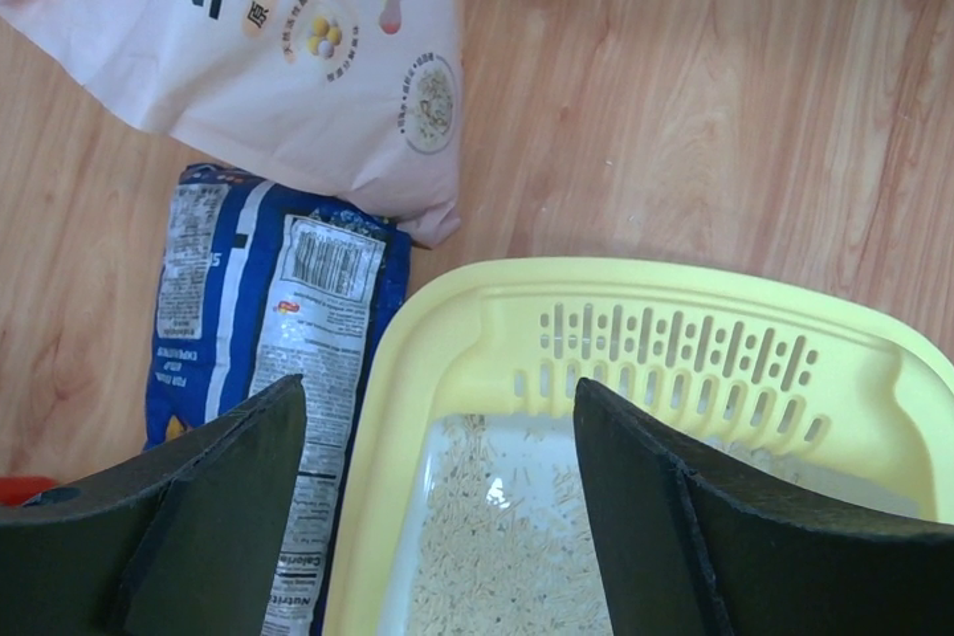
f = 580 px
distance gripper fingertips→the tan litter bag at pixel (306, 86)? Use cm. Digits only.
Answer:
17.0
